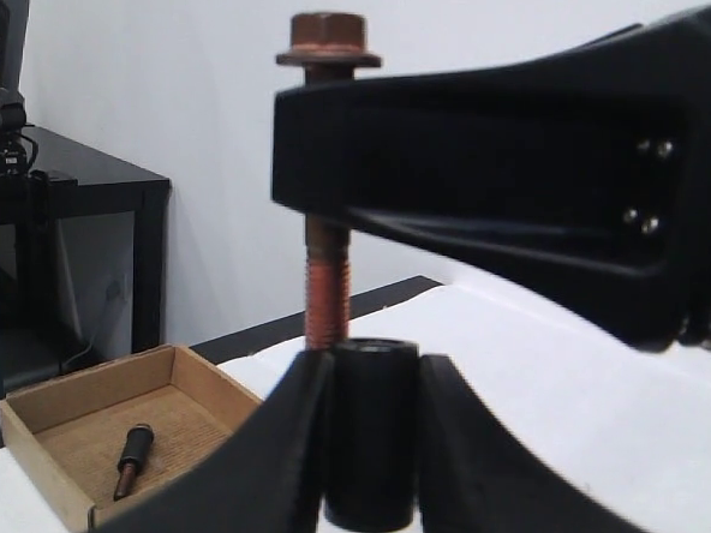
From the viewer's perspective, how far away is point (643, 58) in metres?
0.086

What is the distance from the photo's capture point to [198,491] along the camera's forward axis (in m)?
0.071

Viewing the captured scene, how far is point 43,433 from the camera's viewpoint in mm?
491

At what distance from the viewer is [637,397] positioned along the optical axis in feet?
2.105

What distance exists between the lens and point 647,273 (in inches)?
3.66

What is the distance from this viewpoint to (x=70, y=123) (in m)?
1.751

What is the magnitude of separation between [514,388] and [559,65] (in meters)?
0.586

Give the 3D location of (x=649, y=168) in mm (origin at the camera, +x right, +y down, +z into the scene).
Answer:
(50, -17, 101)

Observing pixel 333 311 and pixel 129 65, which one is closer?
pixel 333 311

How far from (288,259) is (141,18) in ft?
2.288

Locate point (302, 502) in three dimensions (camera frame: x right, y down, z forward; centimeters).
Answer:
(-0.8, 3.4, 8.7)

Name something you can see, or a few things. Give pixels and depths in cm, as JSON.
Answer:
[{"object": "copper-coloured bolt", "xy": [327, 252], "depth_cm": 11.8}, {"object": "cardboard box", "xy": [49, 414], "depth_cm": 49.5}, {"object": "upright black sleeve", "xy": [372, 437], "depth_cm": 10.5}]

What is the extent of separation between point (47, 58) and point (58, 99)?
0.127m

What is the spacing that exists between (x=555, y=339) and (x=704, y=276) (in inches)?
27.97

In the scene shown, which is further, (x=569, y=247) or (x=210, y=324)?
(x=210, y=324)

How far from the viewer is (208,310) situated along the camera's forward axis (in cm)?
141.8

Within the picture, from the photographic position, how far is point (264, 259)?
4.035 ft

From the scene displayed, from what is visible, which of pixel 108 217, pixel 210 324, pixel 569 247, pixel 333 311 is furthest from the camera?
pixel 108 217
